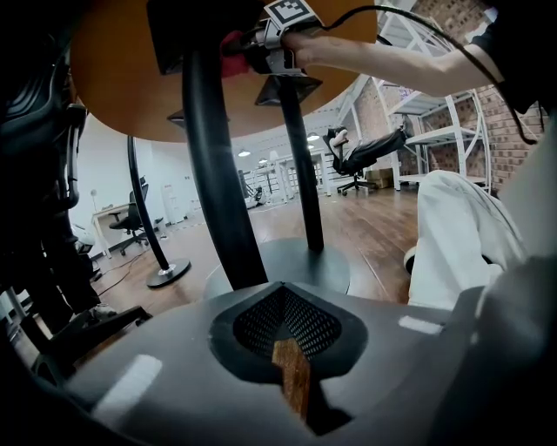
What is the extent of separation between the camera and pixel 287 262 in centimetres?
54.6

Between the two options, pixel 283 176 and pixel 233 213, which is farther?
pixel 283 176

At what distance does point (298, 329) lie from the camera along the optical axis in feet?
0.27

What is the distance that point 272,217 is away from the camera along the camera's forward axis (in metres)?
1.44

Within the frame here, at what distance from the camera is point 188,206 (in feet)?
11.86

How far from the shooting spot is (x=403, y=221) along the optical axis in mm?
626

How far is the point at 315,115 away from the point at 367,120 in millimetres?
1950

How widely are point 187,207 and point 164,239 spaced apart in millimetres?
2602

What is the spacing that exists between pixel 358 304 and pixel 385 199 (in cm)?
155.2

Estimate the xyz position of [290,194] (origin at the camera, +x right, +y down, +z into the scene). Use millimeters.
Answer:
(195, -520, 2799)

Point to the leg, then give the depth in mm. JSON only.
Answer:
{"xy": [218, 173], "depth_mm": 181}

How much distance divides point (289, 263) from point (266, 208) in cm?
162.8

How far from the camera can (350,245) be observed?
1.847 ft

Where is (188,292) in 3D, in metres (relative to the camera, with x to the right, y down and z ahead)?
(-0.388, 0.308, 0.442)

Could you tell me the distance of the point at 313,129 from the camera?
389.6cm

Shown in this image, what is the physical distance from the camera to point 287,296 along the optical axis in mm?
95

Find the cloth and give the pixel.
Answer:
(234,66)

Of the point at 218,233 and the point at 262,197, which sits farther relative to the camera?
the point at 262,197

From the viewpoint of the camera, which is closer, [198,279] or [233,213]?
[233,213]
